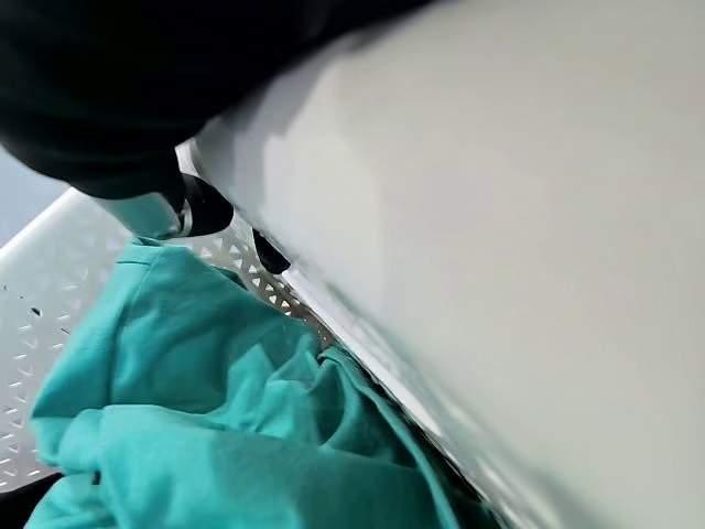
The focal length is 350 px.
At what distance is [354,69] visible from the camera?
5.5cm

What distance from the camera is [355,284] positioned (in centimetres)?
7.6

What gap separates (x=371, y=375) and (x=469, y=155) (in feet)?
0.247

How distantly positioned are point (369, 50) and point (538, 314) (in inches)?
1.84

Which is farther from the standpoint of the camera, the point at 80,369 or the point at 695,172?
the point at 80,369

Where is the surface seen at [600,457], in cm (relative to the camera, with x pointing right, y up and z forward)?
(3.8, -2.6, 5.0)

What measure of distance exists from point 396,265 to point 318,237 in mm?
20

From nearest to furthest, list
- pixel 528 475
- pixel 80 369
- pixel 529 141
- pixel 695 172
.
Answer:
pixel 695 172
pixel 529 141
pixel 528 475
pixel 80 369

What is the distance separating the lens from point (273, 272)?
5.08 inches

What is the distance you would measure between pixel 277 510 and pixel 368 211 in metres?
0.071

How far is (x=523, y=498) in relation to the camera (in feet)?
0.227

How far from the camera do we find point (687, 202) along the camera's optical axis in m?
0.030

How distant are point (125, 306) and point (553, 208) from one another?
0.132 m

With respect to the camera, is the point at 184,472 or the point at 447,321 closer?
the point at 447,321

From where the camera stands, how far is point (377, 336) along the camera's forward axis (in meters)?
0.082

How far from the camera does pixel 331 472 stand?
0.089 m

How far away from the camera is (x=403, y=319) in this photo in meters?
0.069

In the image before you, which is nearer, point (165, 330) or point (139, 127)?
point (139, 127)

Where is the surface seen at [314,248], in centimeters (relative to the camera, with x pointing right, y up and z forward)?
(-0.5, 0.7, 7.9)

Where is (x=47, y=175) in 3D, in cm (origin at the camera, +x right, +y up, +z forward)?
(-6.1, 2.2, 7.4)

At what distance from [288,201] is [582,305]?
0.059 metres

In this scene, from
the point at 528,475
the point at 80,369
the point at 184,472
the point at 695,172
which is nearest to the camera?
the point at 695,172

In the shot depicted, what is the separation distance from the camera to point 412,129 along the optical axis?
5.5cm
